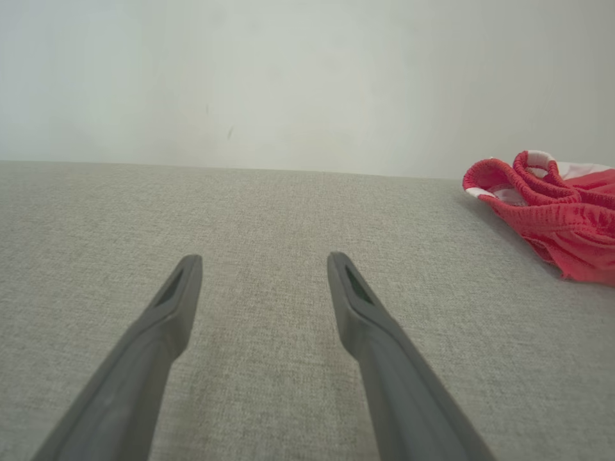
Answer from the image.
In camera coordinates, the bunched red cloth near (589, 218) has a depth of 182 millimeters.
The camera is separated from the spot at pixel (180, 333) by 80 millimeters.
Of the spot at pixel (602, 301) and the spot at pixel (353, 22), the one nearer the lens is the spot at pixel (602, 301).
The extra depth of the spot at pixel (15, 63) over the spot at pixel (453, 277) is 280 millimeters.
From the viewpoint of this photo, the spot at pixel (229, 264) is 167 millimeters away.
